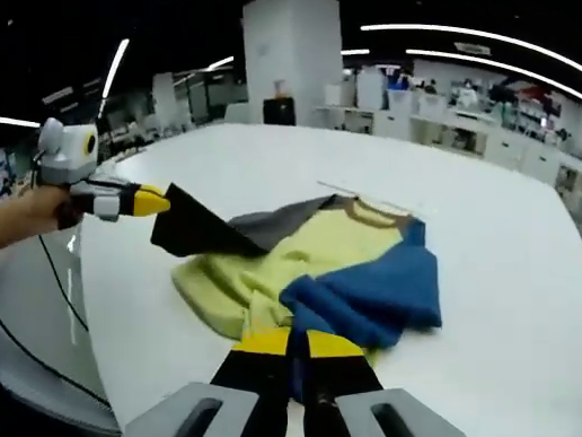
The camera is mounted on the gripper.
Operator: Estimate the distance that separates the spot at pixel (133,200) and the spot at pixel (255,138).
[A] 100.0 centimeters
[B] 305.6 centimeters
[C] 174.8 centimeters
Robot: A
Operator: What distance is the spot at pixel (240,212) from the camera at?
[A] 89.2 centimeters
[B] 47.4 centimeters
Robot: B
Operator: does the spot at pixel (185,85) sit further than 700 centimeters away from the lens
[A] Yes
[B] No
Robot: B
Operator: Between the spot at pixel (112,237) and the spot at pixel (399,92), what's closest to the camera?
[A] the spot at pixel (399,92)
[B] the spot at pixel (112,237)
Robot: B
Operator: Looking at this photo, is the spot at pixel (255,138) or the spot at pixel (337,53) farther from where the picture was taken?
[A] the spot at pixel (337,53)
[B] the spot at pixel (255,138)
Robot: A
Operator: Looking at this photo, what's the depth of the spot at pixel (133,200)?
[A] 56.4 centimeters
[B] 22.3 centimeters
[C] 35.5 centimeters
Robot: B
